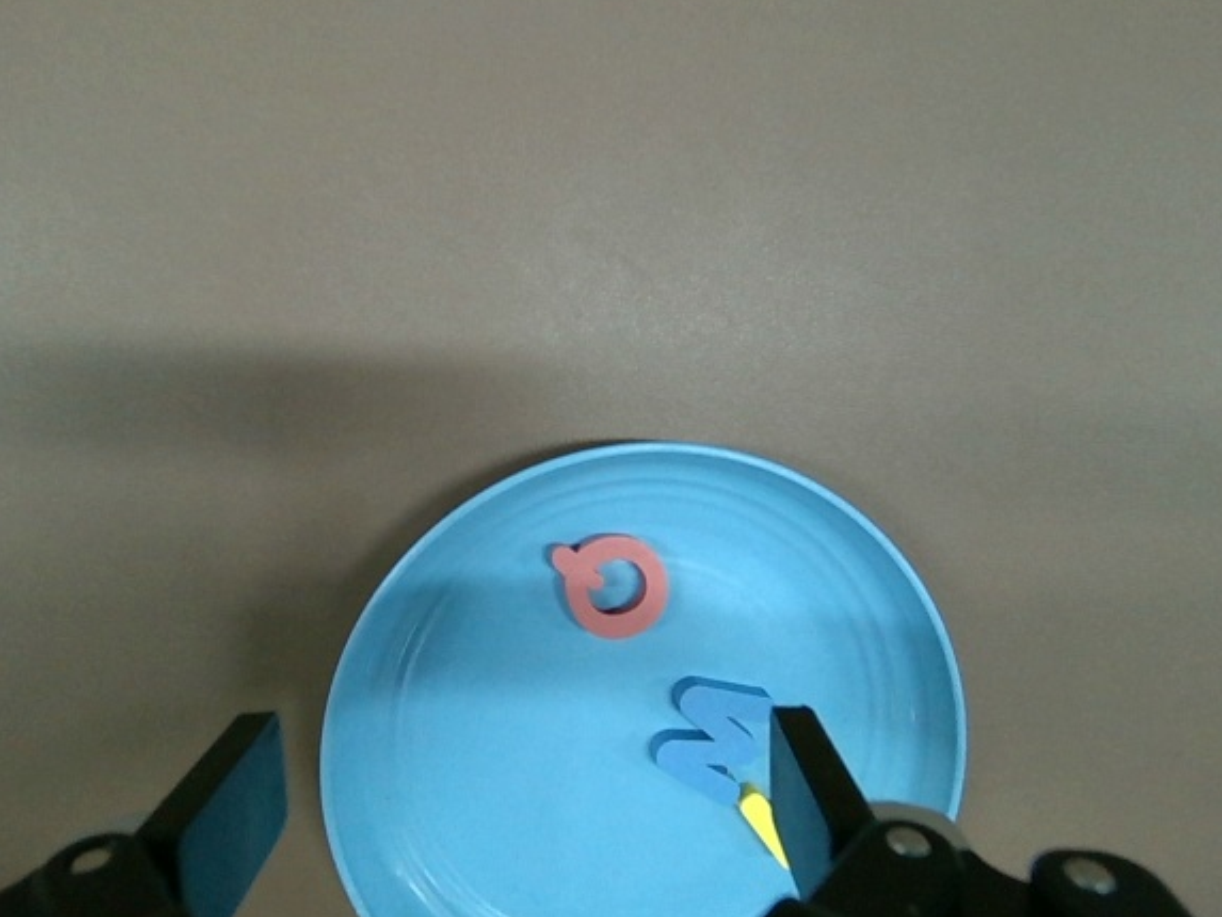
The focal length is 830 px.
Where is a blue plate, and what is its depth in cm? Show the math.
Position in the image: (495, 790)
Edge pixels: (333, 685), (958, 685)
Size in the image = 958 - 333 = 625 px
Physical size ≈ 19.0 cm
Distance = focal length × physical size / size in the image = 830 × 19.0 / 625 = 25.2 cm
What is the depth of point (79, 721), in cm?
25.6
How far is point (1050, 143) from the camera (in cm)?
27.2
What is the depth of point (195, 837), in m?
0.115
